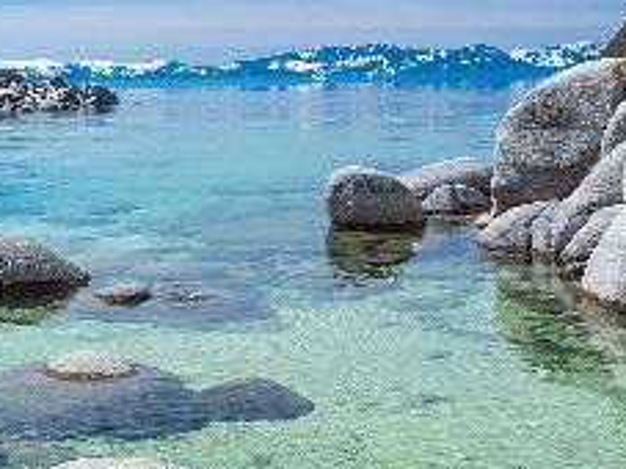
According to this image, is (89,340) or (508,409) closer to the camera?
(508,409)

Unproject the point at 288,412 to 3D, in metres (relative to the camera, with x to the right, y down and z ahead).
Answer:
(-0.21, 1.49, 11.83)

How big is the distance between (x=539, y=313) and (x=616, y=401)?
14.3 feet

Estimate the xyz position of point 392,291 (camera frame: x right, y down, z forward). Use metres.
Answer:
(1.03, 0.74, 18.63)

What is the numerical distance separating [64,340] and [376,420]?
4.37 m

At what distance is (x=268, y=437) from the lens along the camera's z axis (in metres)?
11.0

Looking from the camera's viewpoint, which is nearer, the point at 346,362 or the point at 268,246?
the point at 346,362

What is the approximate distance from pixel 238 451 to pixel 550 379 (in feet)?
13.2

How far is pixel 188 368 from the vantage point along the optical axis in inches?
529

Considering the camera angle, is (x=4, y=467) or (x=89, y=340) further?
(x=89, y=340)

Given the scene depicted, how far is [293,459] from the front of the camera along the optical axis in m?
10.4

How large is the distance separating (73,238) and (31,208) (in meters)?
6.53

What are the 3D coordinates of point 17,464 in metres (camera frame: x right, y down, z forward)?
(-2.08, 1.63, 9.79)

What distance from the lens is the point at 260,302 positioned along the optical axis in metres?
17.6

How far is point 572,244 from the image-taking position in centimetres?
2030

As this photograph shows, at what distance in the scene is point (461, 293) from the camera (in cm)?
1843

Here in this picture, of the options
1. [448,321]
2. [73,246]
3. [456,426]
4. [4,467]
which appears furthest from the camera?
[73,246]

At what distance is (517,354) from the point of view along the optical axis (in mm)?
14605

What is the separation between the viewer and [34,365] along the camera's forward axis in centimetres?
1324

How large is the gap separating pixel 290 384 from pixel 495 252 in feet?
32.9

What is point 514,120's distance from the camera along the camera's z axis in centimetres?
2561

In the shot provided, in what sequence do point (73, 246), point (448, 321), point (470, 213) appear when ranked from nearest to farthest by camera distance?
point (448, 321) < point (73, 246) < point (470, 213)

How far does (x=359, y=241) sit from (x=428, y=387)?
1096 cm
